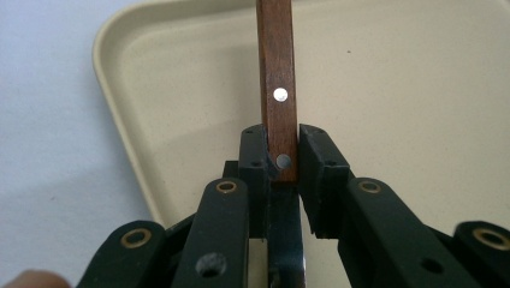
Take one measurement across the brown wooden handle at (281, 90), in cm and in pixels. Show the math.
Real span ≈ 1.2 cm
Edges: (262, 92), (294, 90)
Apparent span = √((294 - 262)² + (92 - 90)²) = 32 px
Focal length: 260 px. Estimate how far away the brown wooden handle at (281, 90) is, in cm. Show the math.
Depth = focal length · real span / apparent span = 260 · 1.2 / 32 = 9.8 cm
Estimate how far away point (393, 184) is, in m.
0.145
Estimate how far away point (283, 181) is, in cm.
9.4
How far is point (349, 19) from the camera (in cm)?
18.5
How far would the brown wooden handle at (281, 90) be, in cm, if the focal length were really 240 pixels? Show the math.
Depth = focal length · real span / apparent span = 240 · 1.2 / 32 = 9.0 cm
